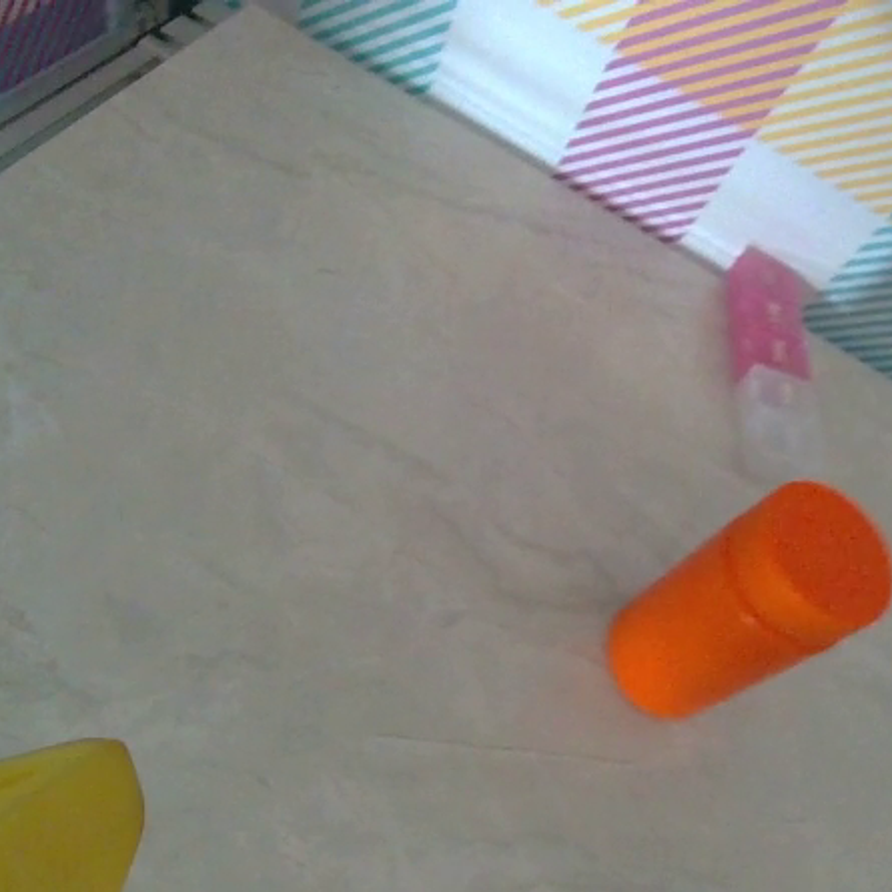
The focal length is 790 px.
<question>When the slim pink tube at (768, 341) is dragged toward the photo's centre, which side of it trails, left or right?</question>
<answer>right</answer>
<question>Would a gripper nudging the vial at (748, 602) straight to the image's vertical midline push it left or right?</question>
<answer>left</answer>
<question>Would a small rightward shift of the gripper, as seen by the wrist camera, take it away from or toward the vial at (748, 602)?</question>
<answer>toward</answer>
